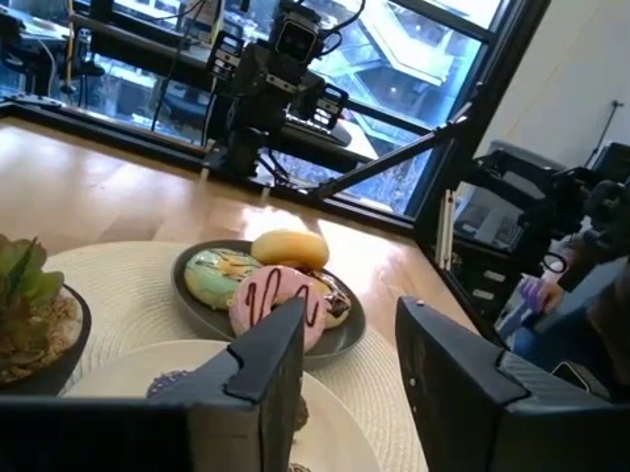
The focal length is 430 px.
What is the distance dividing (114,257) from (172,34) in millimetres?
893

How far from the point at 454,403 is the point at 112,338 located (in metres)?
0.305

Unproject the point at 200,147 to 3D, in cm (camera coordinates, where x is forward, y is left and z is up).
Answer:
(83.4, 22.5, 17.3)

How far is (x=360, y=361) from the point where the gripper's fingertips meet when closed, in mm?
299

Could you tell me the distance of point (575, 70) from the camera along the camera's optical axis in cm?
279.4

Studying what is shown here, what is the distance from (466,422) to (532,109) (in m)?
3.293

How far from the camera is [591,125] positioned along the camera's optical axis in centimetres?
290.7

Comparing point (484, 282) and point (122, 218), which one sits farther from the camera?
point (484, 282)

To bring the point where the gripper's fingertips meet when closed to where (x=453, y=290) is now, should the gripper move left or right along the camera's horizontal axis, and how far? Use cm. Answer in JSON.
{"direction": "right", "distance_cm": 21.0}

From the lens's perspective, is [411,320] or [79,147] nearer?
[411,320]

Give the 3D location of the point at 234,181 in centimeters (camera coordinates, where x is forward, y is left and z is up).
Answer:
(78.0, 14.8, 9.9)

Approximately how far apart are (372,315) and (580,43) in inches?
121.11

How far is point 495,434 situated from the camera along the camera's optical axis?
0.060 m

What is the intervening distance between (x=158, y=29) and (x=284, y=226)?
776 mm

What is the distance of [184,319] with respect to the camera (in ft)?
1.200

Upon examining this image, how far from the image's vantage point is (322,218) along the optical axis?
2.536 feet

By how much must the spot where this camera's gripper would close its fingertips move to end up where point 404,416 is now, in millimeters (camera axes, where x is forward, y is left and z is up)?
(232, -63, -126)

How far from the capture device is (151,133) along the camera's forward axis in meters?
0.833

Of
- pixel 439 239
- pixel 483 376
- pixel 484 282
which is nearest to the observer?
pixel 483 376

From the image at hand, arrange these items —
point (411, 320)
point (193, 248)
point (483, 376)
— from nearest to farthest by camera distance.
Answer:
point (483, 376) → point (411, 320) → point (193, 248)

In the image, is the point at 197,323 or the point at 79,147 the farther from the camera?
the point at 79,147

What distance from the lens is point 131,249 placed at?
0.442m

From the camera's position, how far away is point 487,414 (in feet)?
0.204

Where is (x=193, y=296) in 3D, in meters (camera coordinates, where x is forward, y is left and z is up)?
(0.389, 0.111, -0.056)

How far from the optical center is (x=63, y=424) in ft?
0.110

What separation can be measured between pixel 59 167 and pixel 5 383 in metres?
0.463

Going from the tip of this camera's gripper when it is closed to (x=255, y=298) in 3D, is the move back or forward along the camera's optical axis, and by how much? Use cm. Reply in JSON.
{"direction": "forward", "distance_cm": 25.5}
